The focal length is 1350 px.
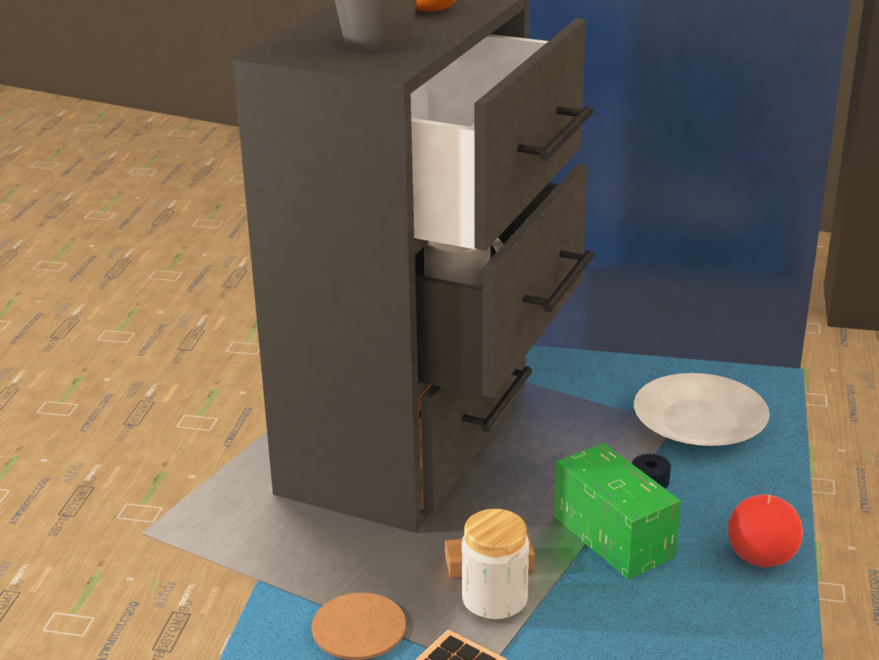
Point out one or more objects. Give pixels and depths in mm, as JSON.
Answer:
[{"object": "jar", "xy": [495, 564], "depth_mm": 1295}, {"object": "box", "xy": [617, 510], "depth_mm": 1366}]

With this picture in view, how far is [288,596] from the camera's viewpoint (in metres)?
1.375

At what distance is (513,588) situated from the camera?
131.6cm

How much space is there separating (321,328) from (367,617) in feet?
0.960

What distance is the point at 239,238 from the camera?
14.112ft

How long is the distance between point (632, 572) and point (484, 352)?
0.908 feet

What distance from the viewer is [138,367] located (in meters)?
3.615

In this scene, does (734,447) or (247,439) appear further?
(247,439)

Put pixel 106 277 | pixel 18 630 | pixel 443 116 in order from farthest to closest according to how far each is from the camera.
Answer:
pixel 106 277 > pixel 18 630 > pixel 443 116

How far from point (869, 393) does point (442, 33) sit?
7.959ft

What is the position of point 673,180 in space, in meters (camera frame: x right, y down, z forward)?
(0.313, -0.201, 1.811)

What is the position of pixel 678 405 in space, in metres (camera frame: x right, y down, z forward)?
(0.294, 0.093, 1.662)

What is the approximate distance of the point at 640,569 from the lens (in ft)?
4.557

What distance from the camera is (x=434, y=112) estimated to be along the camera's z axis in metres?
1.543

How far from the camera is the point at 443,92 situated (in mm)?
1526

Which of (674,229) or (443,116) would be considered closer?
(443,116)

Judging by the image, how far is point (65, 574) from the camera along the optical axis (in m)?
2.876

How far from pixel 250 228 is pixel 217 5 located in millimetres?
3799
